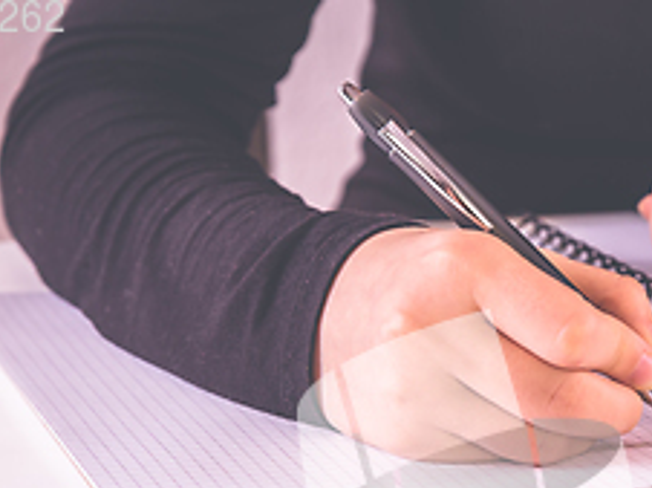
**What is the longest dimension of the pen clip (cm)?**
approximately 4.0 cm

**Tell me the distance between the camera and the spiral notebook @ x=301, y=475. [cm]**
approximately 50.4 cm

